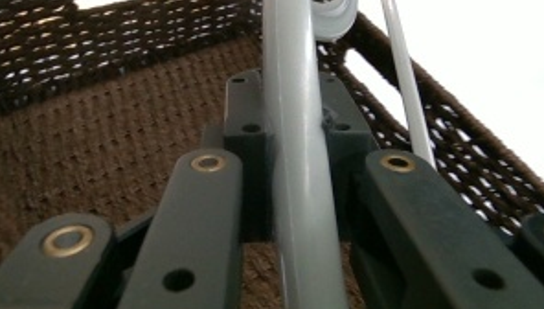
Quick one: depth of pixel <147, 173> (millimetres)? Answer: 311 mm
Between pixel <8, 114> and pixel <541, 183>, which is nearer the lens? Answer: pixel <541, 183>
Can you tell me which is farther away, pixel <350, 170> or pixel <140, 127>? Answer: pixel <140, 127>
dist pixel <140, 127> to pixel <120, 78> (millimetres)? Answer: 61 mm
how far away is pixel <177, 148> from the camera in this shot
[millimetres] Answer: 328 mm
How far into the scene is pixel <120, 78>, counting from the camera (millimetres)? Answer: 360 mm
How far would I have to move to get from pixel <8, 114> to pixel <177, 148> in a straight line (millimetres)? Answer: 142 mm
